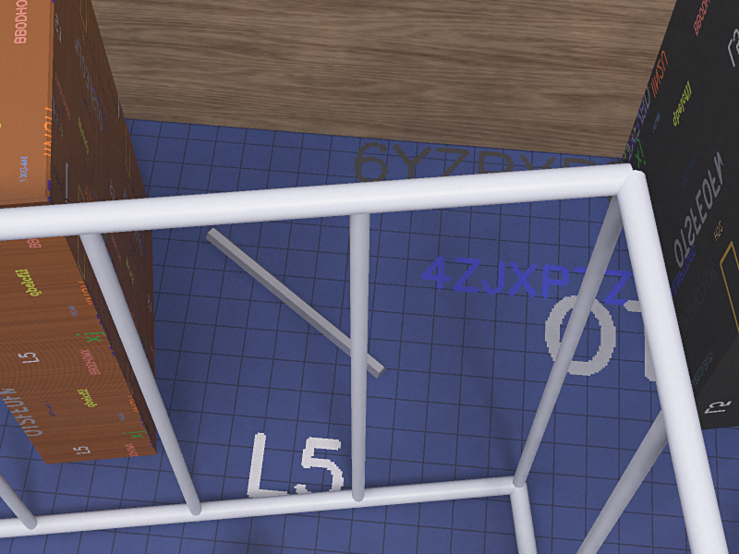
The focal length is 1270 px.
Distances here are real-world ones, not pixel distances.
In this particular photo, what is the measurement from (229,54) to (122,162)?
891mm

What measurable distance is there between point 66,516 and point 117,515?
0.016 metres

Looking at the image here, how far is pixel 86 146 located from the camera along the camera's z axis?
0.332m

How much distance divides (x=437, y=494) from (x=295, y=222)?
11.6 centimetres

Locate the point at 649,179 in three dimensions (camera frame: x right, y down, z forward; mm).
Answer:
(95, -33, 430)

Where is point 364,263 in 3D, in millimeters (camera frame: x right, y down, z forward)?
(-1, -3, 265)

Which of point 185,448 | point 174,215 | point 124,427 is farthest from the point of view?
point 185,448

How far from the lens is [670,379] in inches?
8.88

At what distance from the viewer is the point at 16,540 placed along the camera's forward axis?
16.26 inches

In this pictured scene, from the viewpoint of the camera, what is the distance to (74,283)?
1.023ft

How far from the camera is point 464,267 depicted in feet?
1.509

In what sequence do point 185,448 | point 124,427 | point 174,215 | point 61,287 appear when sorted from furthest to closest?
point 185,448 → point 124,427 → point 61,287 → point 174,215

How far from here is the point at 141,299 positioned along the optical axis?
1.376ft

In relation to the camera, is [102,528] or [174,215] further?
[102,528]

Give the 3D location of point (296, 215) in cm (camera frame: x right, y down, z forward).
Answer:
(-1.4, -1.2, 24.3)

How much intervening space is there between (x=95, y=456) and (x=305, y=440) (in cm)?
7.0

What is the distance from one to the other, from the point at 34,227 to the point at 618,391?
254 mm

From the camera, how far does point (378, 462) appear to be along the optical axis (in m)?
0.426

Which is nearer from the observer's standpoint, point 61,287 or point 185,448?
point 61,287

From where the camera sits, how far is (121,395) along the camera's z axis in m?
0.378

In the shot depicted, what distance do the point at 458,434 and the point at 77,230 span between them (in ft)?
0.715

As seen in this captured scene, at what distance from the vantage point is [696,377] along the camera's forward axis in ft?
1.313

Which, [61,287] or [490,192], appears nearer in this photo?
[490,192]
